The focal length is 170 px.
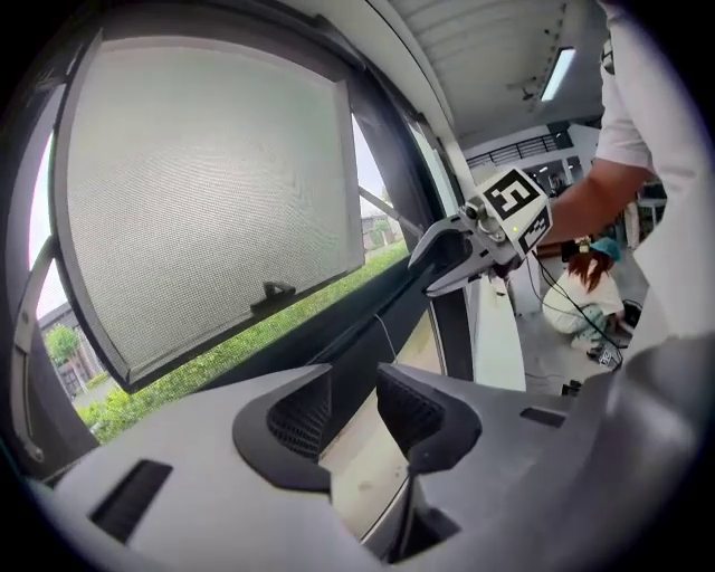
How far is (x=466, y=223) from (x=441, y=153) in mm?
2244

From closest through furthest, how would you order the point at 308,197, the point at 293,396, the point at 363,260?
the point at 293,396
the point at 308,197
the point at 363,260

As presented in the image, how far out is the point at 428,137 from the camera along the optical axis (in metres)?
1.566

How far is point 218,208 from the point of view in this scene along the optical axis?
0.954 feet

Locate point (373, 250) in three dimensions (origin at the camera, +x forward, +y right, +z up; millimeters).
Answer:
(676, 75, 138)

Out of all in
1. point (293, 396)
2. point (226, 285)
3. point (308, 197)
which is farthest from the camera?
point (308, 197)

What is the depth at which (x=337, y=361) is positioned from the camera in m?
0.152

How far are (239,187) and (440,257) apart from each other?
453mm

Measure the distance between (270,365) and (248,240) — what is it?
35.8 cm

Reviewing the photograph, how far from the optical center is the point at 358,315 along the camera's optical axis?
0.184 meters

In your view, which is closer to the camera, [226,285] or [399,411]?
[399,411]

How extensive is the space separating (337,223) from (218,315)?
1.561ft

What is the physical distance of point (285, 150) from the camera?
1.240 ft

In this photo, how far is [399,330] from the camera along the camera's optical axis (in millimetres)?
246

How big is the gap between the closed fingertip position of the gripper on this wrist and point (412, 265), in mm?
178

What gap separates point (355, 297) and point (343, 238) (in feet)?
1.614

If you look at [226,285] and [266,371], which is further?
[226,285]

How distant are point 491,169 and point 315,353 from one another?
10.818 feet

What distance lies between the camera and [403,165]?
456 millimetres

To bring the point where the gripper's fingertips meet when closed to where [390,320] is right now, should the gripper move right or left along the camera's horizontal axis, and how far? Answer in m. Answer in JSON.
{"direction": "right", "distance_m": 0.040}

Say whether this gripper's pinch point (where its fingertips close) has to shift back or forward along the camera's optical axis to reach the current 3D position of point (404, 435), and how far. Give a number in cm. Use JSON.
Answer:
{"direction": "back", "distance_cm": 4.0}

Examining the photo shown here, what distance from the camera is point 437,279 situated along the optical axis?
0.213 m

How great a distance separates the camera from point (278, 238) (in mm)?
426

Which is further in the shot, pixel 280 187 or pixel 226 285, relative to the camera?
pixel 280 187

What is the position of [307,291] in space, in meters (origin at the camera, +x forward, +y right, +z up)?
(0.485, -0.140, -0.019)

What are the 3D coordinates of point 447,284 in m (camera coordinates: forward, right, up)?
(0.203, 0.120, 0.000)

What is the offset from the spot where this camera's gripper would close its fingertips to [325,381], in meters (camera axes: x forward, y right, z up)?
(-0.024, -0.025, -0.001)
